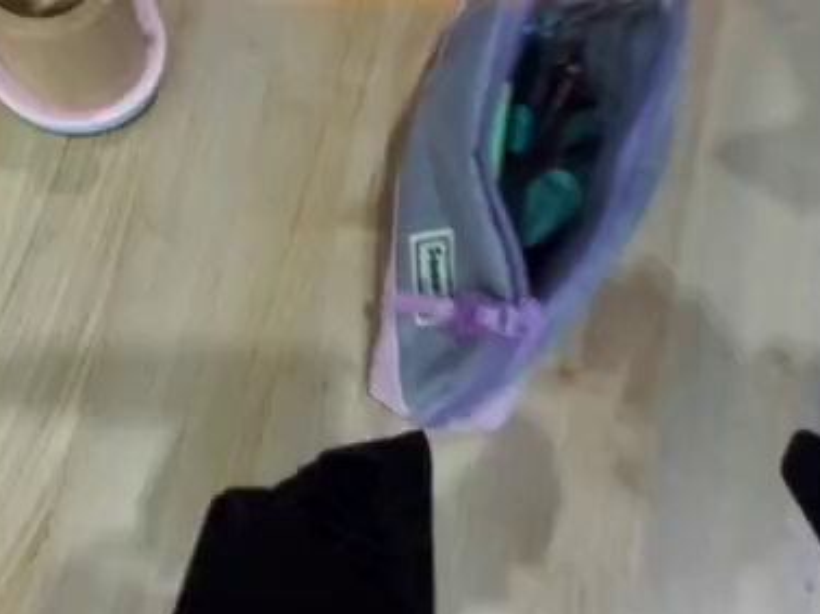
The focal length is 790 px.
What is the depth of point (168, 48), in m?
0.369
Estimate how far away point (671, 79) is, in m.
0.328
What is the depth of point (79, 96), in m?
0.334
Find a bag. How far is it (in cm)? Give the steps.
Location: (458, 283)
Endpoints: (396, 186), (635, 228)
Apparent span = √((635 − 396)² + (228 − 186)²) = 243 px
True span ≈ 10.6 cm
Distance from the camera = focal length × true span ÷ apparent span = 790 × 10.6 ÷ 243 = 34.5 cm
